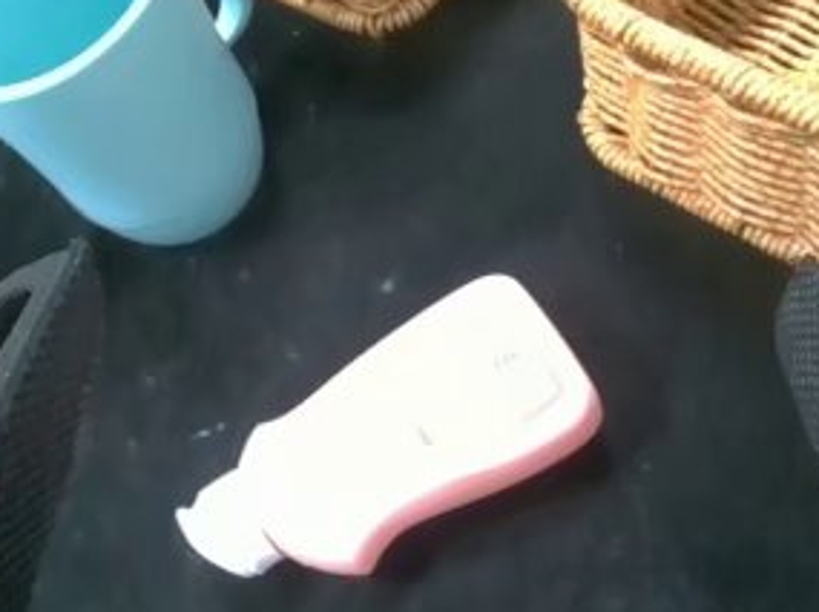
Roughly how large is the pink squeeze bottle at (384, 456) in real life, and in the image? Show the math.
True size ≈ 11.0 cm
Edges: (221, 566), (561, 339)
Apparent size = √((561 - 221)² + (566 - 339)²) = 409 px
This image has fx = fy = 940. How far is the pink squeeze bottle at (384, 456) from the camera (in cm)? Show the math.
Distance = focal length × true size / apparent size = 940 × 11.0 / 409 = 25.3 cm
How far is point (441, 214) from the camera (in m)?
0.306
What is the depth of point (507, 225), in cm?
29.6
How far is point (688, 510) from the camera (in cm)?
24.1
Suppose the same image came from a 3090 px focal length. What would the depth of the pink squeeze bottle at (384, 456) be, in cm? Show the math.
Distance = focal length × true size / apparent size = 3090 × 11.0 / 409 = 83.1 cm
